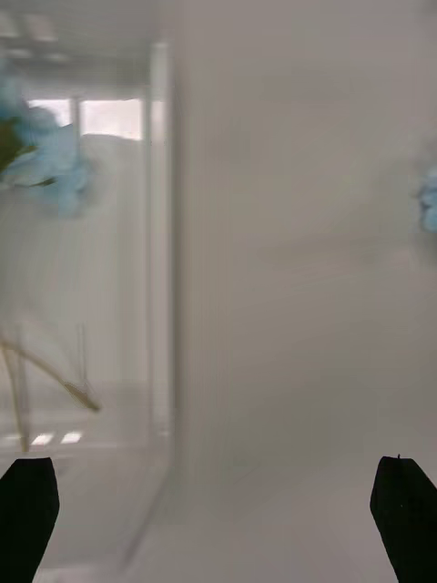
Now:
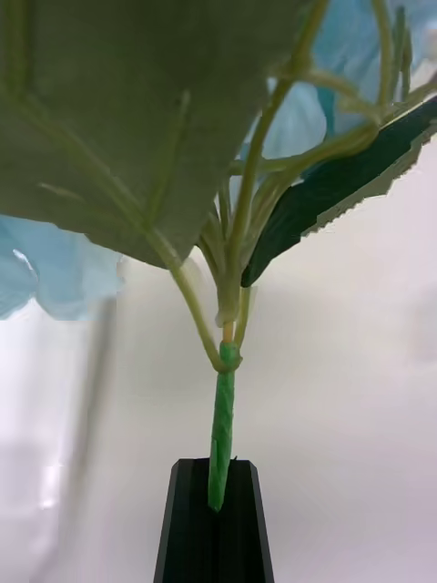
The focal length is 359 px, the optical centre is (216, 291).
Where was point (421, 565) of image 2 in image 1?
out of view
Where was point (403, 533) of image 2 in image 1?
out of view
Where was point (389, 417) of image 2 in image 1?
out of view
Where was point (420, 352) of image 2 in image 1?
out of view
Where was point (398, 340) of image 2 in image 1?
out of view
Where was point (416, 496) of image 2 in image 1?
out of view
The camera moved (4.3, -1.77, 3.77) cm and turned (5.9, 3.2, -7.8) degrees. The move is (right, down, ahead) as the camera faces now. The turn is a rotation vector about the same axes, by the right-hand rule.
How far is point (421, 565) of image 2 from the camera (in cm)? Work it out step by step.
Match in image 1: out of view, so can't triangulate
Depth ≈ 33.6 cm
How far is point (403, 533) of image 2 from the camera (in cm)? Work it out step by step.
Match in image 1: out of view, so can't triangulate
Depth ≈ 33.1 cm
